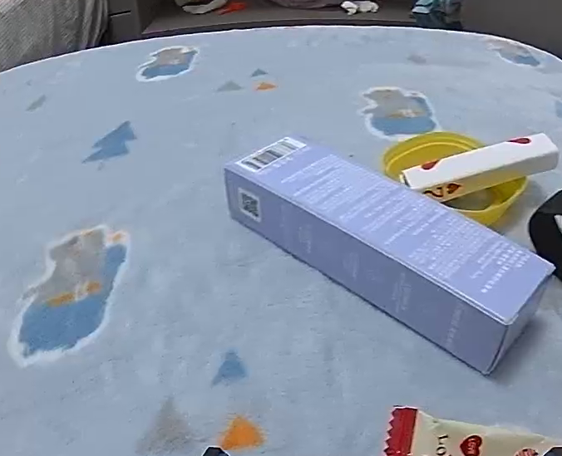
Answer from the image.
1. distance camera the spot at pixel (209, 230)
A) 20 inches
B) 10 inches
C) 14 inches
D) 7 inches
B
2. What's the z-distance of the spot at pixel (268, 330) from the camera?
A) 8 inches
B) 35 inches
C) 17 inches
A
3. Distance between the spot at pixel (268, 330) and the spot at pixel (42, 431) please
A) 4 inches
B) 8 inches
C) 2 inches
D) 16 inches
A
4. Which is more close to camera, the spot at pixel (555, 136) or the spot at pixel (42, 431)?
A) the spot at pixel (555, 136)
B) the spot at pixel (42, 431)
B
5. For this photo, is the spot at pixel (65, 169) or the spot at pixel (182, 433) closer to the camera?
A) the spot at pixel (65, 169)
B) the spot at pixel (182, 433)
B
